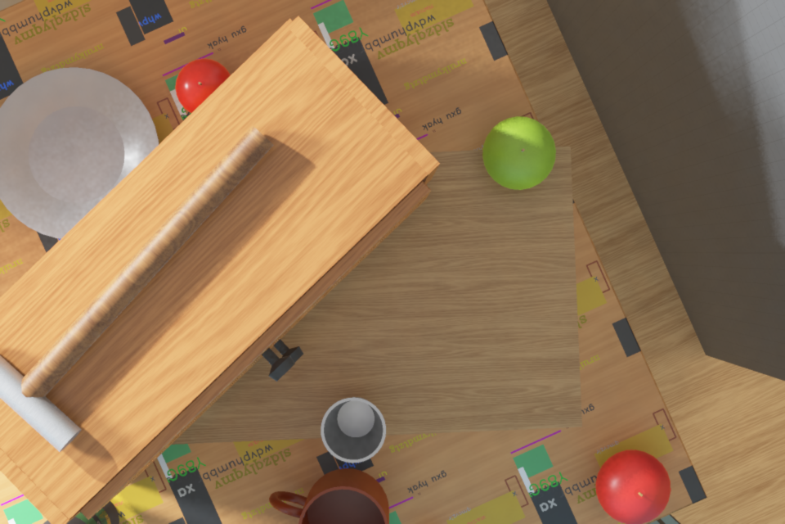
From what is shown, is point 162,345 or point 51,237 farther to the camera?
point 51,237

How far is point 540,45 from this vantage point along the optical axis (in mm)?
2288

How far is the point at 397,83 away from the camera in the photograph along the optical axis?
140.1cm

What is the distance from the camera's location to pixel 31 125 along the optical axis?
1.394m

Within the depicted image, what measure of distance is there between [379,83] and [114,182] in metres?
0.304

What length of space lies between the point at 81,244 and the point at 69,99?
0.299 meters

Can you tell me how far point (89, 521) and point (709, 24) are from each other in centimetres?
85.6

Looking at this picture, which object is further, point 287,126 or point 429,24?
point 429,24

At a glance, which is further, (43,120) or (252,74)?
(43,120)

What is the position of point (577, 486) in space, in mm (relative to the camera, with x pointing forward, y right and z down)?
(1404, 200, 242)

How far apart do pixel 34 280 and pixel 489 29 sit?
55.7 cm

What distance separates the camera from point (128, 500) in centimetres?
140.4

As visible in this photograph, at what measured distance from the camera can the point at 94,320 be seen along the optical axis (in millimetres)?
1124

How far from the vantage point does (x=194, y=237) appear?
114.9 cm

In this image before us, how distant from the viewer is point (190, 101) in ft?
4.434

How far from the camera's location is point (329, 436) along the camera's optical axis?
52.38 inches

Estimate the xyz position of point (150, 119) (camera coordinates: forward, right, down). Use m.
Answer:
(1.382, -0.256, -0.151)
